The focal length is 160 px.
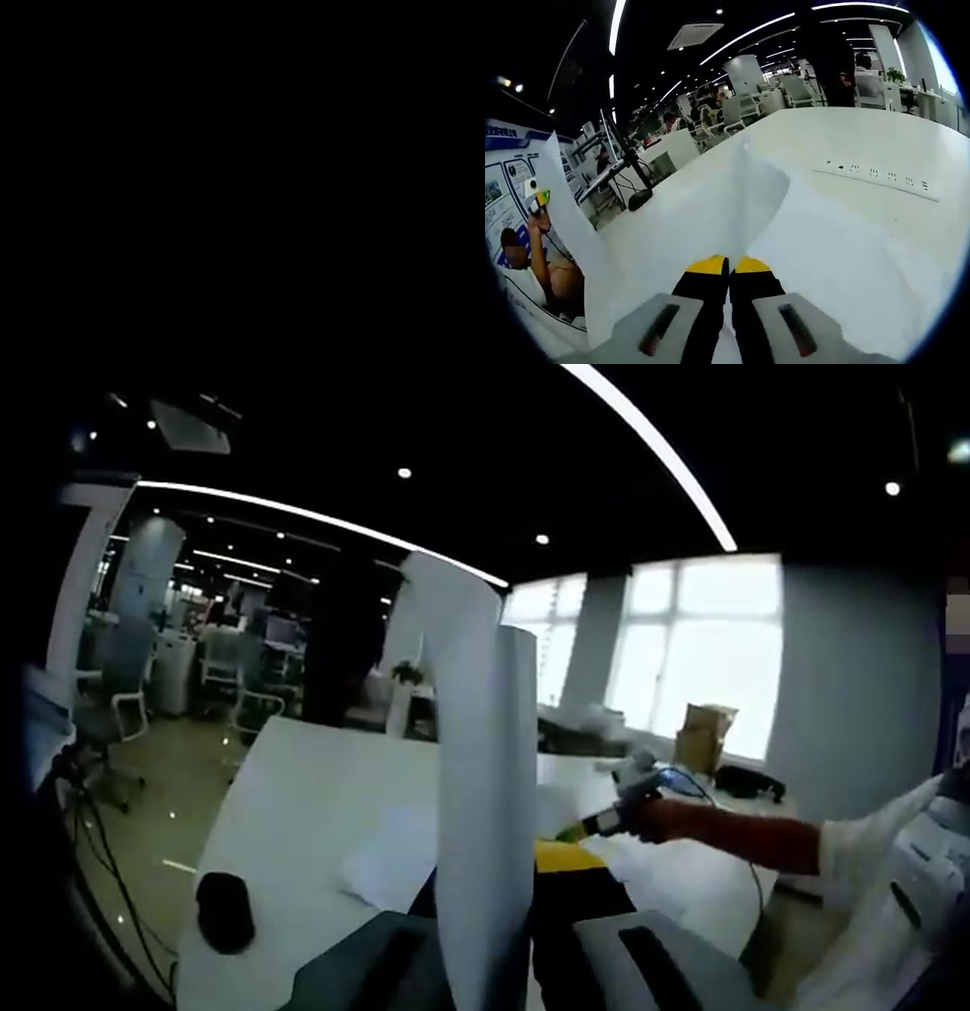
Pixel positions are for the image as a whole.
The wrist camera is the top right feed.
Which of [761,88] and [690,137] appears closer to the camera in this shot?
[690,137]

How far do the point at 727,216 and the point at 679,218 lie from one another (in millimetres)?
114

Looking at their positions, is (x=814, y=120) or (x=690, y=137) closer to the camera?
(x=814, y=120)

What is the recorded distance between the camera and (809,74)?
76.73 inches

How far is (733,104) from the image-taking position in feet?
6.871

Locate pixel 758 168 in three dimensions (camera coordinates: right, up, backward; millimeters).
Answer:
(72, 35, -365)

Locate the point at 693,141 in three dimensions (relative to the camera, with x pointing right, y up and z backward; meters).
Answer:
(-0.463, 0.565, -2.041)

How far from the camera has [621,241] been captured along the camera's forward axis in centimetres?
32.1

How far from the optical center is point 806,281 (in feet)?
0.431

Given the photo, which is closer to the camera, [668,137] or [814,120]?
[814,120]

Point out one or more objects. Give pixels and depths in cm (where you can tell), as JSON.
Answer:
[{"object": "wide paper sheet", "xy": [690, 220], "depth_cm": 29.9}, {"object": "table", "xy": [913, 224]}]

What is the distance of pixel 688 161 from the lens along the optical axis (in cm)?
207.0

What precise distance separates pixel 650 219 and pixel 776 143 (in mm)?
407

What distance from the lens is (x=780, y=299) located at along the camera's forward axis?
0.052 m

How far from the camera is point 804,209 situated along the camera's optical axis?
0.215 m

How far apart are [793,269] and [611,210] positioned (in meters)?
3.844

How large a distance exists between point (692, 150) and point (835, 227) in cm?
204.8

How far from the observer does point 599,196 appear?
3.100 m
